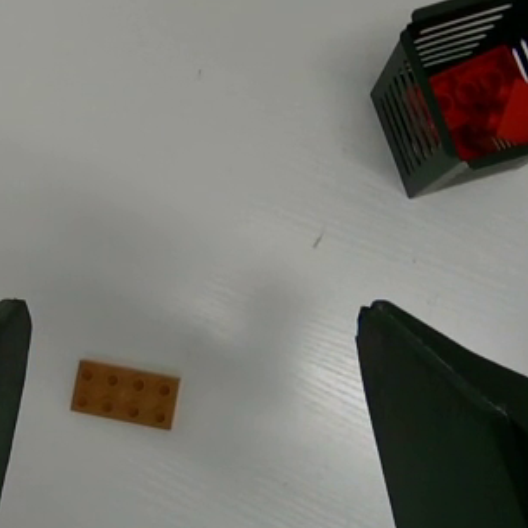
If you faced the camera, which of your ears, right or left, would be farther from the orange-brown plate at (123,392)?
left
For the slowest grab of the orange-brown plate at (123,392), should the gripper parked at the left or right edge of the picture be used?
right
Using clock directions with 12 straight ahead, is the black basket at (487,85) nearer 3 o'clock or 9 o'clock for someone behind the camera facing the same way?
3 o'clock
